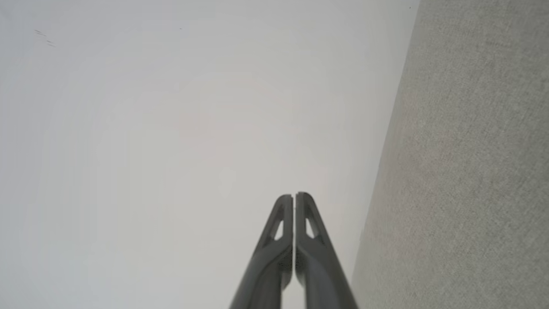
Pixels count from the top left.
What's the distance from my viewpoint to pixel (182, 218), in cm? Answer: Somewhere near 69.6 centimetres.
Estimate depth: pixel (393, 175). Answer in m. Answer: 0.370 metres.
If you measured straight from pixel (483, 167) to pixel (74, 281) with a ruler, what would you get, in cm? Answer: ~95.2 centimetres
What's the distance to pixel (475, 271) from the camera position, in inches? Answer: I'd estimate 7.8 inches.
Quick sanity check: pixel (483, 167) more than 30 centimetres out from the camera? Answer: No.
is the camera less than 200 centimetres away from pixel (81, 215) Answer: Yes.
